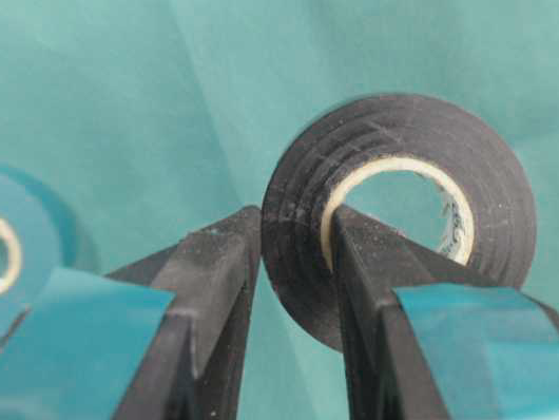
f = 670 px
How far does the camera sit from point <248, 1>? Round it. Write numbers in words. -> Twenty-six centimetres.
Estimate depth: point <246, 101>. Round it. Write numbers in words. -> Twenty-seven centimetres.
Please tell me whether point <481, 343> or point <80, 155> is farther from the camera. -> Point <80, 155>.
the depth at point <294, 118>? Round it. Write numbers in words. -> Twenty-seven centimetres.
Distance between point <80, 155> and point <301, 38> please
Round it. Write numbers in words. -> Ten centimetres.
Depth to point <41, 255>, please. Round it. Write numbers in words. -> Twenty-seven centimetres.
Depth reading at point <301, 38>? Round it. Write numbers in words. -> Twenty-seven centimetres.
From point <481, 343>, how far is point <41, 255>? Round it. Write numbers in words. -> Twenty-two centimetres.
